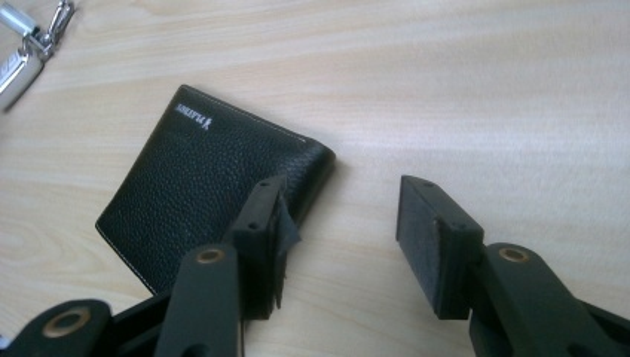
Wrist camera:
The black leather wallet at <211, 179>: less than 400 millimeters from camera? (yes/no) -> Yes
Pixel <144, 311>: less than 50 millimeters from camera? (yes/no) -> No
Pixel <355, 94>: less than 70 millimeters from camera? (yes/no) -> No
Pixel <348, 142>: less than 220 millimeters from camera? (yes/no) -> Yes
